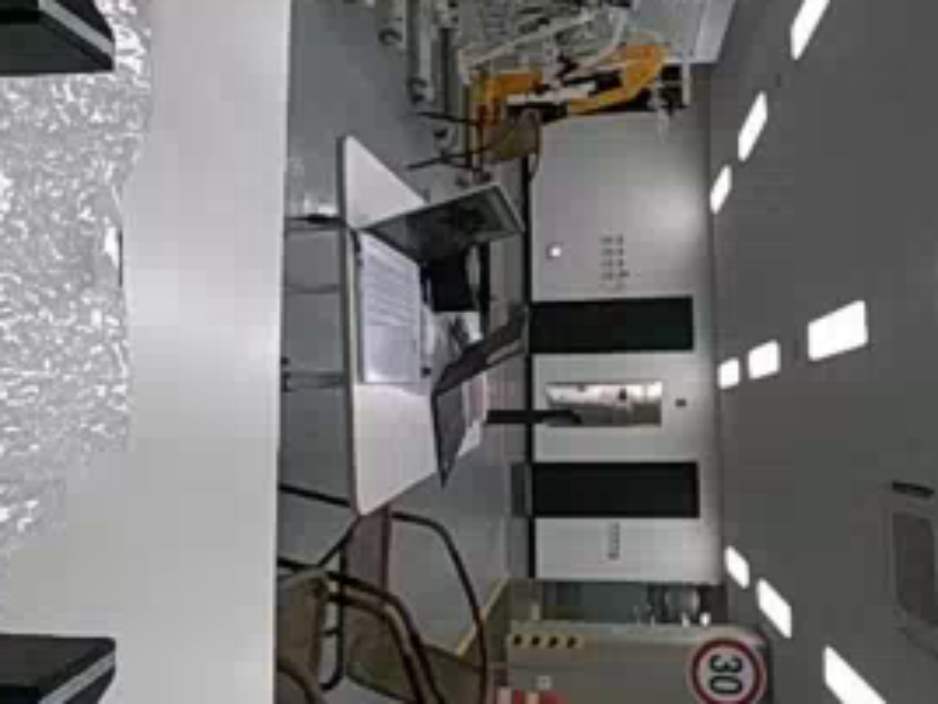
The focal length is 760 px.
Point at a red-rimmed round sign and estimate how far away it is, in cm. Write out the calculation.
Location: (726, 667)
Opposite edges: (691, 675), (764, 675)
Size in pixels = 764 − 691 = 73 px
Actual size ≈ 43.3 cm
Depth = focal length × actual size / size in pixels = 760 × 43.3 / 73 = 450.8 cm
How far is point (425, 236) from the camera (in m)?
1.332
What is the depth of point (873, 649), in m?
4.263
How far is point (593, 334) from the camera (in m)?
7.494
